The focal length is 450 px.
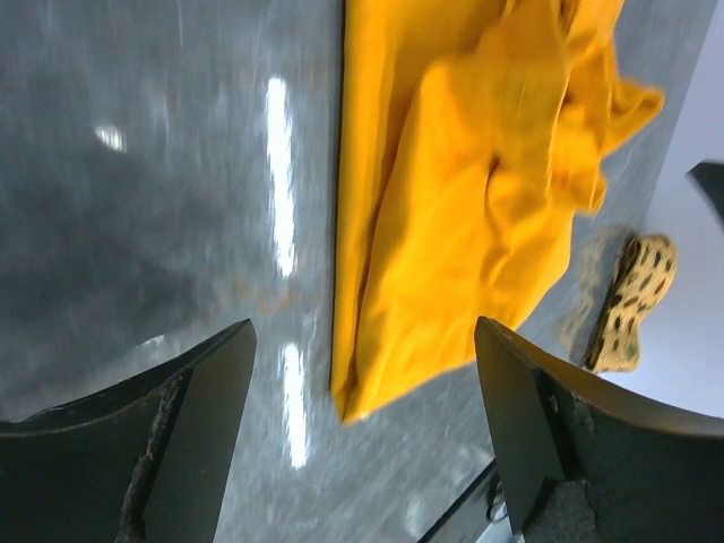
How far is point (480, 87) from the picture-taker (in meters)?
0.179

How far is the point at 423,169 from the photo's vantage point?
18.1cm

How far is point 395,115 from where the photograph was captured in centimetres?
17.6

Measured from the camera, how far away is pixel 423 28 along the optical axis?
0.566 ft

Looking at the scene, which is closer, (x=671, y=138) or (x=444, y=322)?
(x=444, y=322)

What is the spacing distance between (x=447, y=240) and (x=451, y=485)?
0.285m

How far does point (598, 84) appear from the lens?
23.7 centimetres

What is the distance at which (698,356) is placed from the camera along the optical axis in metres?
0.677

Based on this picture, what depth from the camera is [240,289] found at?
16.0 cm

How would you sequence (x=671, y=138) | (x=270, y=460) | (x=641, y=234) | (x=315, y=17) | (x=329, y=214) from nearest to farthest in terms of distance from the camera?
(x=315, y=17), (x=329, y=214), (x=270, y=460), (x=671, y=138), (x=641, y=234)

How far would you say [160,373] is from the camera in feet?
0.317

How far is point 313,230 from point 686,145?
635mm

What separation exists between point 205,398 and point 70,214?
60 millimetres

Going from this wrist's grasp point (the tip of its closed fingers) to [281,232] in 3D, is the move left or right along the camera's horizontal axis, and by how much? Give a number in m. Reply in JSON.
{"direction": "left", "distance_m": 0.031}

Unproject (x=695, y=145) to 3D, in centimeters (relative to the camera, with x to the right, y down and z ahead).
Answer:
(43.8, -17.2, 58.7)

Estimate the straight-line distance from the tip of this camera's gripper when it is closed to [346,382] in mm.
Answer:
72

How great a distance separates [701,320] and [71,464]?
811 mm

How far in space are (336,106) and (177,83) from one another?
2.35 inches

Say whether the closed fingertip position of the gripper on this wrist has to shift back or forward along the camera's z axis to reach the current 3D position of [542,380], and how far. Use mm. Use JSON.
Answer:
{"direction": "back", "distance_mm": 56}

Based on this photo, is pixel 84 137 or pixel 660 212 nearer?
pixel 84 137

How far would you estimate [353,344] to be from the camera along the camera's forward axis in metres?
0.206

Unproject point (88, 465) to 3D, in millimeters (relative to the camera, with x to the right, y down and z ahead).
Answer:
(-39, 27, 61)

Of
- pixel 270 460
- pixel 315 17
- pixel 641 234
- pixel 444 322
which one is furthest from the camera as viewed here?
pixel 641 234

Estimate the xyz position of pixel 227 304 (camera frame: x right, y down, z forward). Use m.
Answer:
(-0.050, 0.011, 0.159)

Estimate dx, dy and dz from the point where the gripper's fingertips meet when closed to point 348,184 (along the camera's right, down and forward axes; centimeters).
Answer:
(-0.6, -5.3, 2.5)

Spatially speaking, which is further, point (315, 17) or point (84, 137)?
point (315, 17)

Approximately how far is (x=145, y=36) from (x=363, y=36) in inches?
2.84
